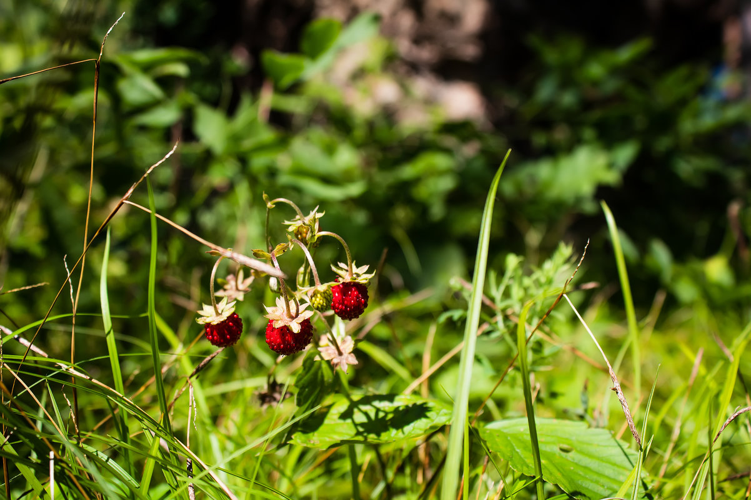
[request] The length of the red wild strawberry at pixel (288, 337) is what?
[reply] 1.2 centimeters, roughly.
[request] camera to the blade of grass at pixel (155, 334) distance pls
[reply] 15.3 centimeters.
